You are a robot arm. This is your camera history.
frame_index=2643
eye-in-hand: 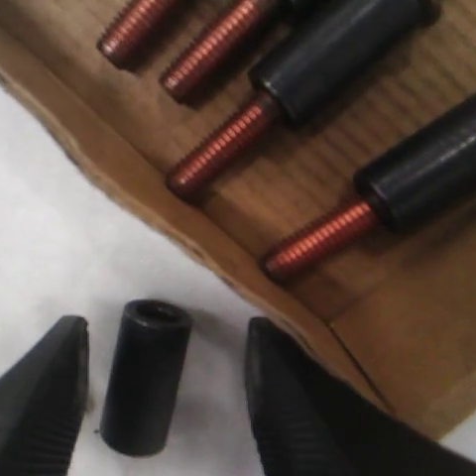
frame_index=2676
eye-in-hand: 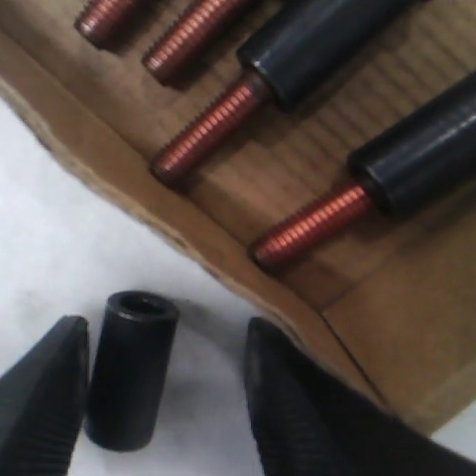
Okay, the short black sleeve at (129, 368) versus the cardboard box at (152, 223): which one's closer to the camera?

The cardboard box

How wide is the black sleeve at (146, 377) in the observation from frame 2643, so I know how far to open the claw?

Around 1.8 cm

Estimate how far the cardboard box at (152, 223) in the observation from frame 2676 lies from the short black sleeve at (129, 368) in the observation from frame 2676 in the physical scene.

Around 4.2 cm

